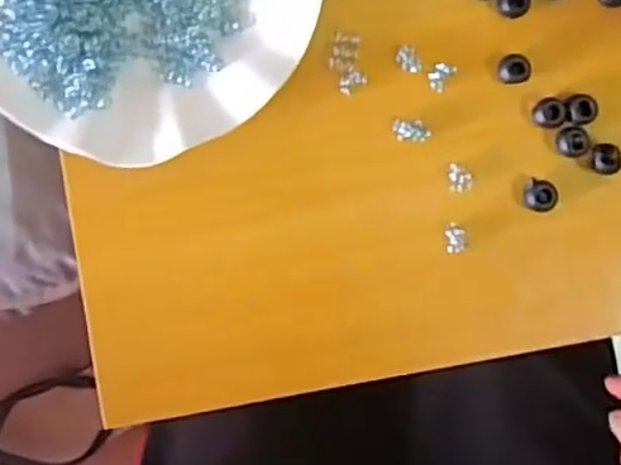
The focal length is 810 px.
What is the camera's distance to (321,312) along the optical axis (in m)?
0.399

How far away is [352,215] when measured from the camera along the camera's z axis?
0.403 metres

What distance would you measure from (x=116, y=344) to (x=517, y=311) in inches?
7.67

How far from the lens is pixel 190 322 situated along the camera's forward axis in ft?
1.281

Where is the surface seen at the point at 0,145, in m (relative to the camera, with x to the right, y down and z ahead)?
(-0.198, -0.055, 0.495)

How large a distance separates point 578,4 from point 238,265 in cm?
21.3

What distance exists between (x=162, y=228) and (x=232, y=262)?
0.037m

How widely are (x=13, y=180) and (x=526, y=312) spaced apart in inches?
12.30

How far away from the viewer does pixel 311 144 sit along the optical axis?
0.397m

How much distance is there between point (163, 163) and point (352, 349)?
127mm

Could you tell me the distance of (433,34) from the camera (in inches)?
15.96

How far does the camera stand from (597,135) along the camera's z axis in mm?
410

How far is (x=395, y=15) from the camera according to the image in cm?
40.5

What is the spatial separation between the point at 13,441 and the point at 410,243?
0.610 metres

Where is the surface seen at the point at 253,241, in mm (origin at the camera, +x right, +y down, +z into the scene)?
(-28, 3, 392)

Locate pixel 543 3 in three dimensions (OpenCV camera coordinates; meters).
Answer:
(0.115, -0.116, 0.404)

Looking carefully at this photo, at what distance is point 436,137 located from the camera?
0.409 metres

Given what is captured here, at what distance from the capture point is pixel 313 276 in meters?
0.399
